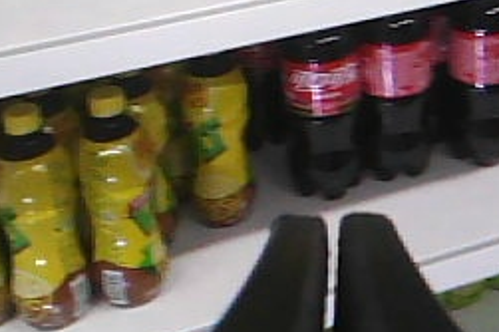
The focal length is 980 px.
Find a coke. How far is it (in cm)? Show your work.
Pixel: (319, 62)
Endpoints: (289, 113), (354, 113)
Span in pixels = 354 - 289 = 65 px
Real span ≈ 6.5 cm
Depth = focal length · real span / span in pixels = 980 · 6.5 / 65 = 98.0 cm
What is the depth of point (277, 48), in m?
1.000
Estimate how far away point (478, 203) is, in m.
1.003
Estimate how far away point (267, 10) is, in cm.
75.3
